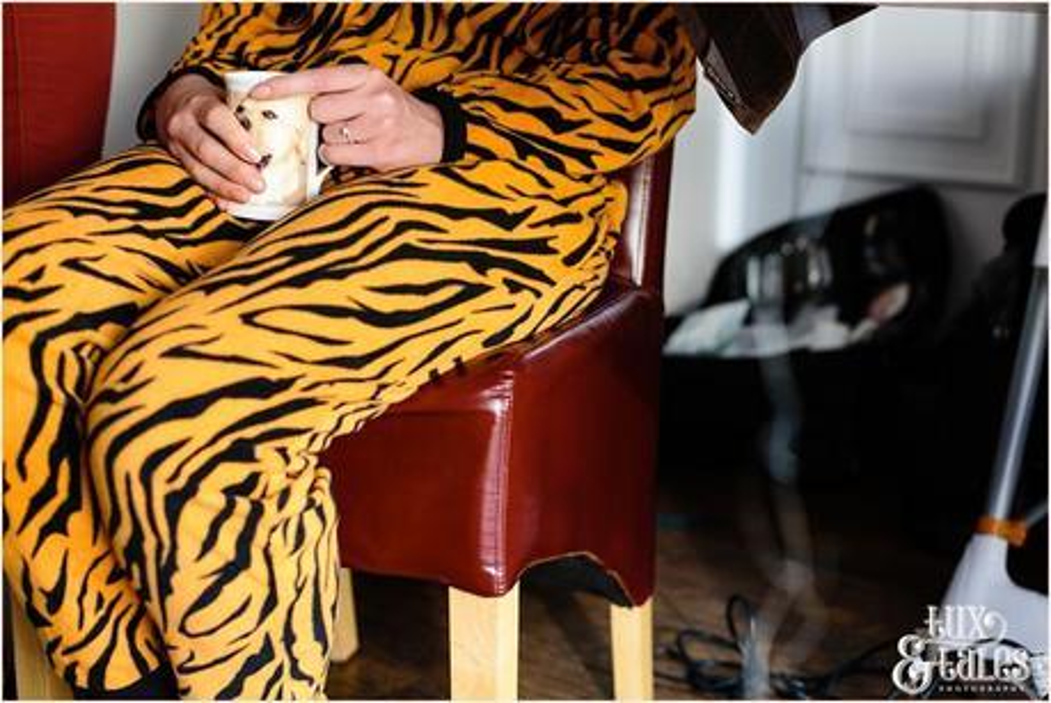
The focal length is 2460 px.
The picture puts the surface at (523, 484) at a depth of 1.74 m.
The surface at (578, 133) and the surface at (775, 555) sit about 0.78 m from each other.
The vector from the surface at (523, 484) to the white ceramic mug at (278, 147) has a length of 0.29 m.
